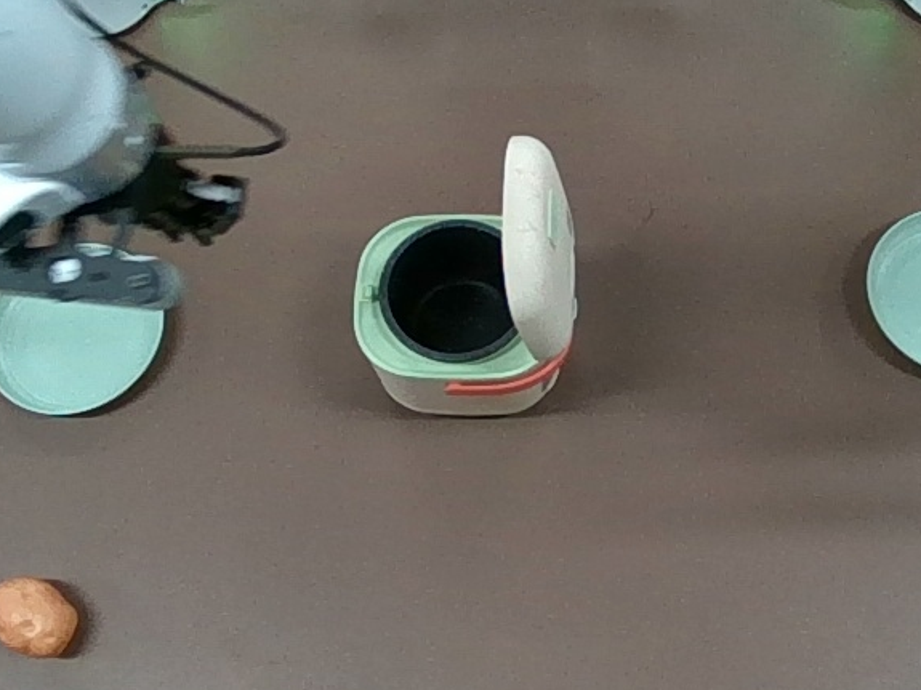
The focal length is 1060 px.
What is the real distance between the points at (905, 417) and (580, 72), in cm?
54.3
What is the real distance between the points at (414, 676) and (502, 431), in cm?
26.0
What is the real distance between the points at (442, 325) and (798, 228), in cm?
42.4
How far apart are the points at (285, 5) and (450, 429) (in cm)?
59.0
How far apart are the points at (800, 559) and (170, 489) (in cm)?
64.9
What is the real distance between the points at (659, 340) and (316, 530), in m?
0.413
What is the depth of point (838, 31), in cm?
128.7
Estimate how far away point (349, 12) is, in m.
1.306
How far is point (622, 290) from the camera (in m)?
1.163
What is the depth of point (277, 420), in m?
1.122
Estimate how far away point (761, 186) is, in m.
1.209
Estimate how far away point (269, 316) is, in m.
1.163
